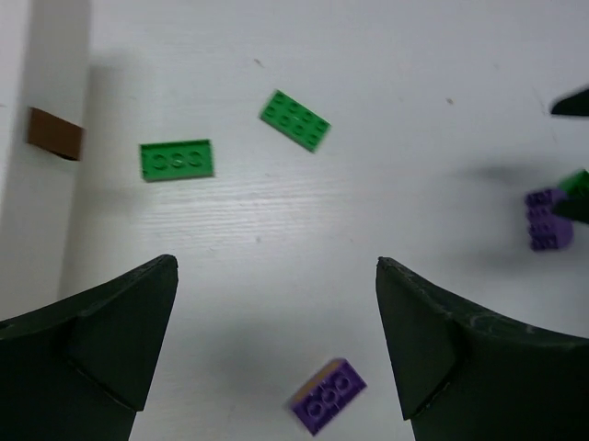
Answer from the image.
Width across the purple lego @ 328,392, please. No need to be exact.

4 cm.

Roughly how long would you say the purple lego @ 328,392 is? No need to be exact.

6 cm.

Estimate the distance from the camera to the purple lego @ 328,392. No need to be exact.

31 cm.

